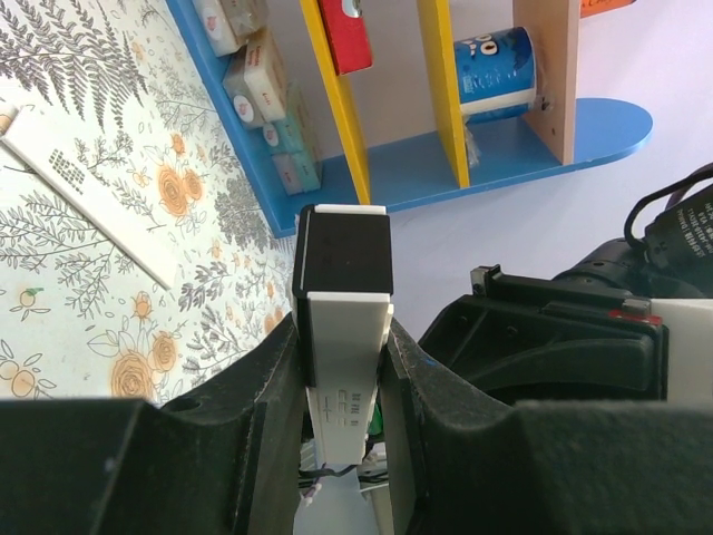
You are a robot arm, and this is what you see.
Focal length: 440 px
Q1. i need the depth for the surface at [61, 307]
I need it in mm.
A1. Somewhere near 238 millimeters.

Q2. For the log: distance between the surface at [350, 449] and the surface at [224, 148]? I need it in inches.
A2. Just about 16.2 inches.

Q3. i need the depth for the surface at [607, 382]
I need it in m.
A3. It's 0.186 meters away.

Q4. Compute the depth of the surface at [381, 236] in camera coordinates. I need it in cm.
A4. It's 10.3 centimeters away.

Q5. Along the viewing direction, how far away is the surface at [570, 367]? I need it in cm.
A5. About 19.1 centimeters from the camera.

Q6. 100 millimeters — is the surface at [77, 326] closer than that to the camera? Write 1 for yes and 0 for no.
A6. 0

